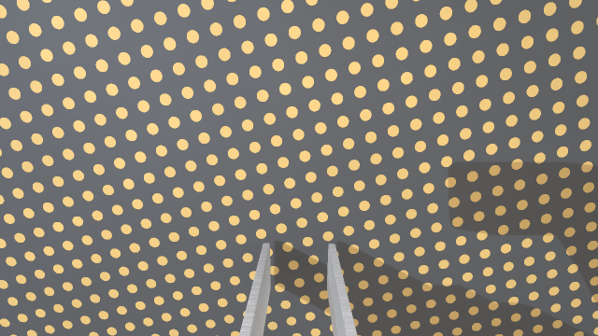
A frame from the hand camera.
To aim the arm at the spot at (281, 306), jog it one centimetre left and three centimetres down.
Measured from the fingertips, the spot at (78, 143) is eleven centimetres away.
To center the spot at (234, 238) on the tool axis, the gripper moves three centimetres left and one centimetre up.
